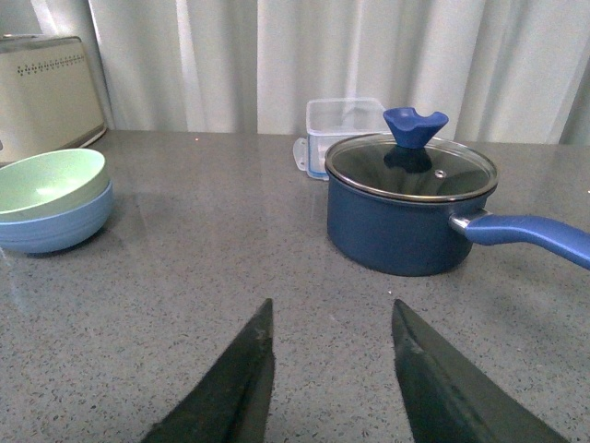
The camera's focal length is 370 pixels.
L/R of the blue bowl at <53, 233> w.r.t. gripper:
Left.
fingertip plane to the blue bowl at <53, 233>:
22 centimetres.
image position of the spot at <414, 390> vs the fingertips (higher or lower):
Lower.
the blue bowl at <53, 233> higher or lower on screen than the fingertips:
Higher.
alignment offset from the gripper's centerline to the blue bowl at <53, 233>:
Left by 24 centimetres / down by 11 centimetres.
